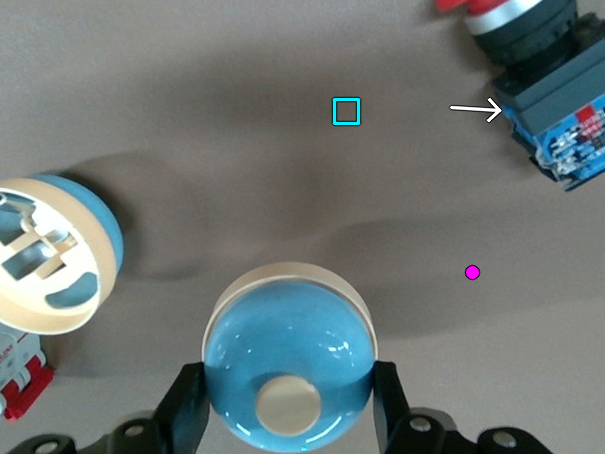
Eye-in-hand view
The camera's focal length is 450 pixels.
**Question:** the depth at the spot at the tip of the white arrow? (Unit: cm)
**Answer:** roughly 16.2 centimetres

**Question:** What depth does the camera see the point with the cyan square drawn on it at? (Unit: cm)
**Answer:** roughly 17.0 centimetres

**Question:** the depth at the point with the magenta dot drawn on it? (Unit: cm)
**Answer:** roughly 19.3 centimetres

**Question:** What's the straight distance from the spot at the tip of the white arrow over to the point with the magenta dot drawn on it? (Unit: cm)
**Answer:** roughly 7.1 centimetres

